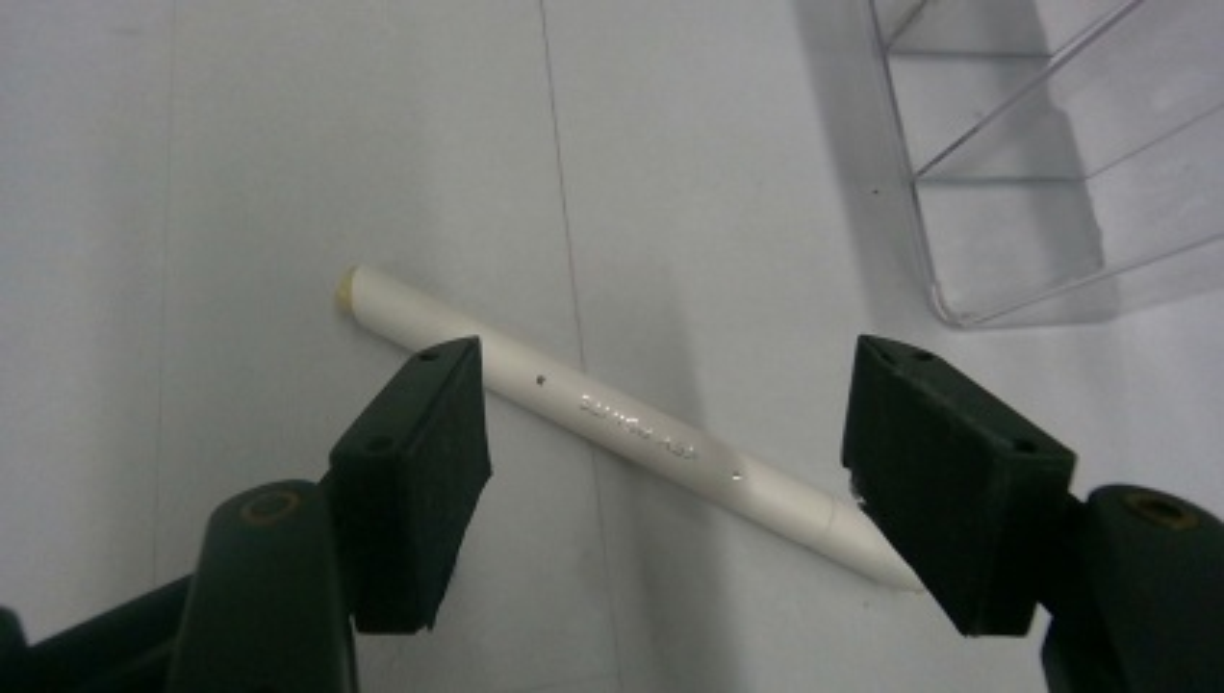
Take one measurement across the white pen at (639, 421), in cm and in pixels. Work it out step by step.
Real size ≈ 1.2 cm
Opposite edges: (624, 453), (648, 404)
Size in the image = √((648 - 624)² + (453 - 404)²) = 55 px
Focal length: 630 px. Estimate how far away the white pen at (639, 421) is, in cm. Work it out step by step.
Depth = focal length · real size / size in the image = 630 · 1.2 / 55 = 13.7 cm
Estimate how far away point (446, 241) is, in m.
0.15
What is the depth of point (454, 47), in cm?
16.5
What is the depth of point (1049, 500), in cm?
6.5
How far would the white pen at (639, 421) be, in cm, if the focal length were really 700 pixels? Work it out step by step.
Depth = focal length · real size / size in the image = 700 · 1.2 / 55 = 15.3 cm
